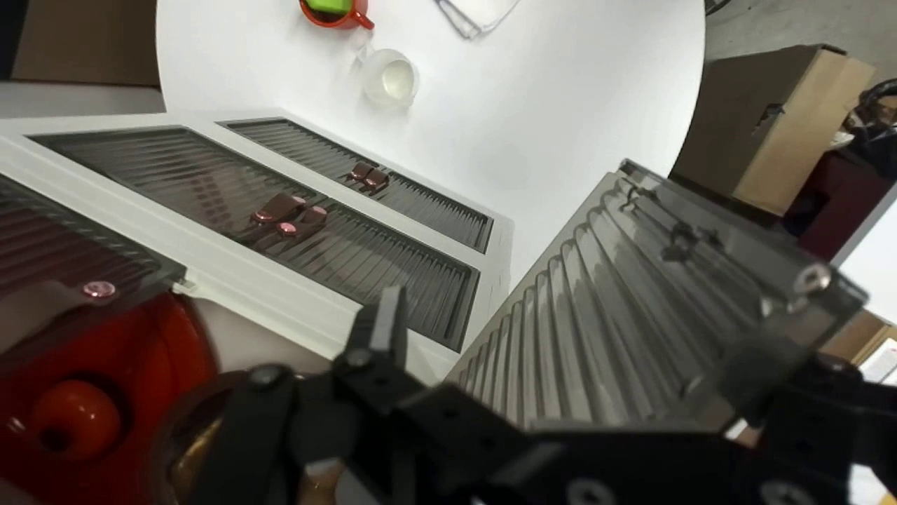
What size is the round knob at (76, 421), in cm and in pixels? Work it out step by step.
Real size ≈ 6.5 cm
Edges: (42, 392), (107, 447)
Size in the image = √((107 - 42)² + (447 - 392)²) = 85 px
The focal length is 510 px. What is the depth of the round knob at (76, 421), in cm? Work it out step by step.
Depth = focal length × real size / size in the image = 510 × 6.5 / 85 = 39.0 cm
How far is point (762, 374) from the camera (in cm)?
12.5
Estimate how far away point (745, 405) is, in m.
0.130
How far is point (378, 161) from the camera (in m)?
0.886
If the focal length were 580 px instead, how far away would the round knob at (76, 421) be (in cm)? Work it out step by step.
Depth = focal length × real size / size in the image = 580 × 6.5 / 85 = 44.4 cm
